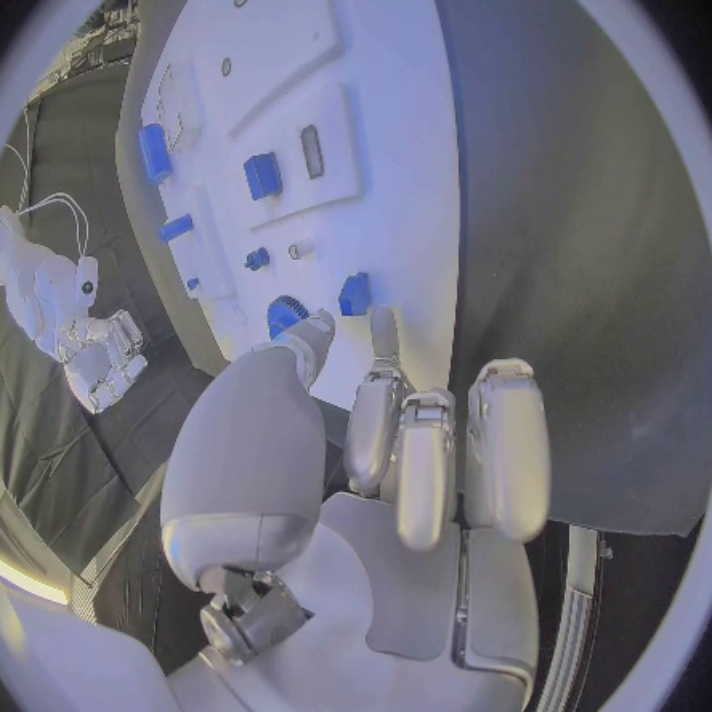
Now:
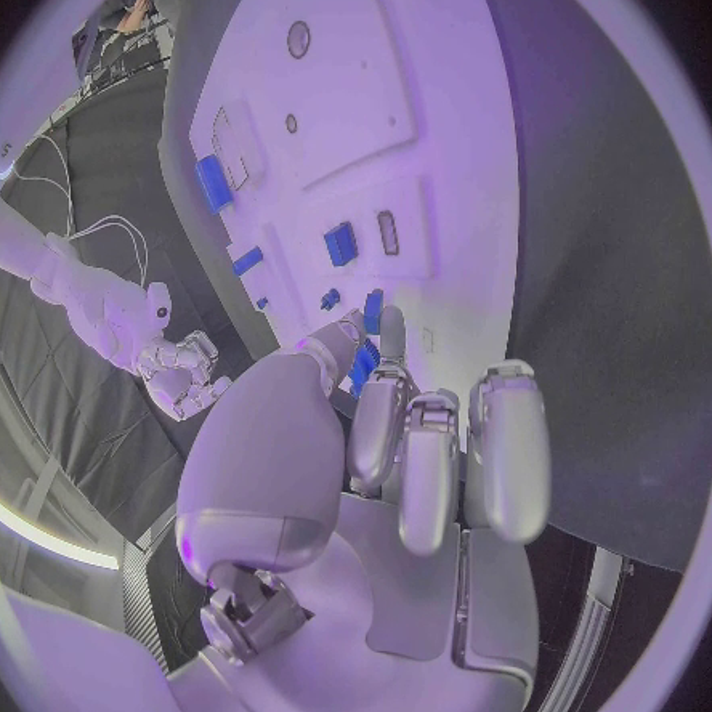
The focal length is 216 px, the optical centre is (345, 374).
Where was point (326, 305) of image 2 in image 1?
[251, 264]
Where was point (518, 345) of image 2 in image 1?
[471, 265]
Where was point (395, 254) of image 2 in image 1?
[320, 175]
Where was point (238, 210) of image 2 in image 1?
[175, 180]
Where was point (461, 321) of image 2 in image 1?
[398, 246]
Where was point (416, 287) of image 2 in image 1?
[344, 215]
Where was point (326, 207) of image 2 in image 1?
[252, 145]
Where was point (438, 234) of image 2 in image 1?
[366, 143]
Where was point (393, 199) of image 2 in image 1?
[316, 111]
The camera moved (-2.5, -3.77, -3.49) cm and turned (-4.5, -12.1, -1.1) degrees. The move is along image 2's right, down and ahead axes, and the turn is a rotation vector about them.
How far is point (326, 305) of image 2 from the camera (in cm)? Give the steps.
In image 1: (251, 264)
Lens distortion: too large to triangulate
Depth ~ 21.1 cm
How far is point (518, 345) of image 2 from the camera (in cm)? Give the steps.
In image 1: (471, 265)
Lens distortion: too large to triangulate
Depth ~ 11.4 cm
